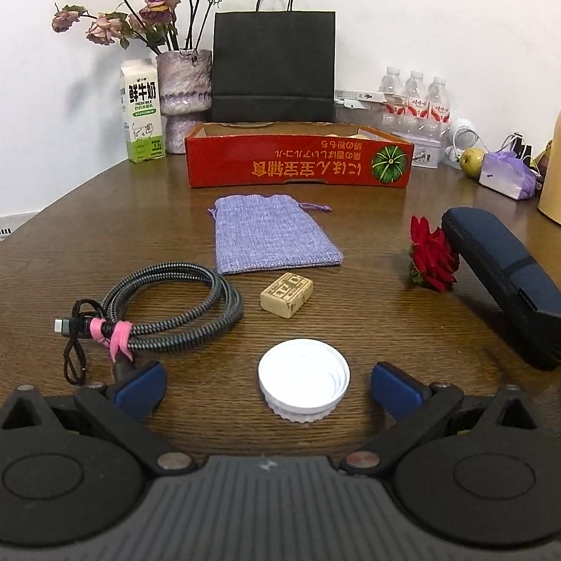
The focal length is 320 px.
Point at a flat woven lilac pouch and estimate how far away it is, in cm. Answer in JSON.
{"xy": [271, 235], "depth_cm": 28.2}
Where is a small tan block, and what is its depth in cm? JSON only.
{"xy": [286, 294], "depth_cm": 19.4}
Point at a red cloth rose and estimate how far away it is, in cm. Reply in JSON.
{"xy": [432, 258], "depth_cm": 20.6}
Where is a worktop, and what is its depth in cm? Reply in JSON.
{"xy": [55, 242], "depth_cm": 29.4}
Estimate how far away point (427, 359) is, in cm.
16.3
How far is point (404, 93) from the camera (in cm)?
62.2
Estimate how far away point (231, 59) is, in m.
0.54
